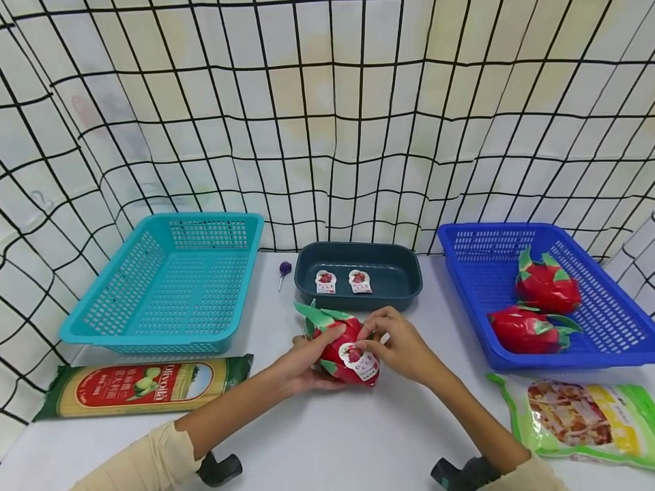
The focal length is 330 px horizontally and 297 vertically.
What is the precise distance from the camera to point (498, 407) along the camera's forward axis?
50.7 centimetres

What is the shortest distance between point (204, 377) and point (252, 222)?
0.35 meters

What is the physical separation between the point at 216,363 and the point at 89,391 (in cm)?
17.9

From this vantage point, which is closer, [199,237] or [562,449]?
[562,449]

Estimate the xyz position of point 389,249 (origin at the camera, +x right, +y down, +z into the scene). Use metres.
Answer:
(0.137, 0.010, 0.728)

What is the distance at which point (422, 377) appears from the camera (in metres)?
0.41

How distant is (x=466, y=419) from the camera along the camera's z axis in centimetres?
38.5

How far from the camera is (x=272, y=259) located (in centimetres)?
74.1

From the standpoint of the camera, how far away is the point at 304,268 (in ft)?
2.27

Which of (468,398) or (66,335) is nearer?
(468,398)

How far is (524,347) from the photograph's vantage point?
50.6 centimetres

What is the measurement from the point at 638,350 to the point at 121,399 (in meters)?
0.78

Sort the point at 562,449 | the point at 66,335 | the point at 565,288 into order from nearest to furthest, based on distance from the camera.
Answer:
the point at 562,449 → the point at 66,335 → the point at 565,288

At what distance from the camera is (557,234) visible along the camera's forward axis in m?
0.69

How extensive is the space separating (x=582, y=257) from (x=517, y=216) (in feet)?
0.47

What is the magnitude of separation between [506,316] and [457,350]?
0.11 m

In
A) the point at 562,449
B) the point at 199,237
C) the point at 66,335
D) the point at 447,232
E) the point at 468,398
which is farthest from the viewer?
the point at 199,237

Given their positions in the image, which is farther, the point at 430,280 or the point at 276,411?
the point at 430,280

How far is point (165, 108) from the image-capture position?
56.3 centimetres

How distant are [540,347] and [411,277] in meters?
0.25

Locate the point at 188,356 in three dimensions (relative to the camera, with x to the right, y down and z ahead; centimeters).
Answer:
(-23.5, 20.8, 56.0)

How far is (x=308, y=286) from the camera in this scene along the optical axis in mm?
671

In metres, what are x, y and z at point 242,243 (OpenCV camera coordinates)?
(-0.195, -0.005, 0.762)
